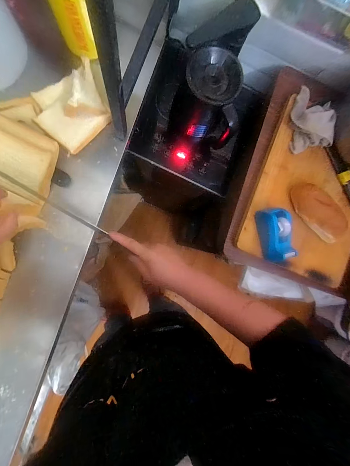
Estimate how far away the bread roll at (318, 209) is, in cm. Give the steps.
Endpoints: (293, 185), (343, 235)
Actual size ≈ 16.4 cm
Apparent size = √((343 − 293)² + (235 − 185)²) = 71 px
Focal length ≈ 220 px
Distance = focal length × actual size / apparent size = 220 × 16.4 / 71 = 50.8 cm
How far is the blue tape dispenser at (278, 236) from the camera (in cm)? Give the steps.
Endpoints: (271, 208), (279, 264)
Actual size ≈ 12.4 cm
Apparent size = √((279 − 271)² + (264 − 208)²) = 57 px
Distance = focal length × actual size / apparent size = 220 × 12.4 / 57 = 47.9 cm
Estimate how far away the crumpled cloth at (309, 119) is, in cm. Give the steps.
Endpoints: (302, 85), (302, 152)
Actual size ≈ 15.0 cm
Apparent size = 152 − 85 = 67 px
Distance = focal length × actual size / apparent size = 220 × 15.0 / 67 = 49.3 cm
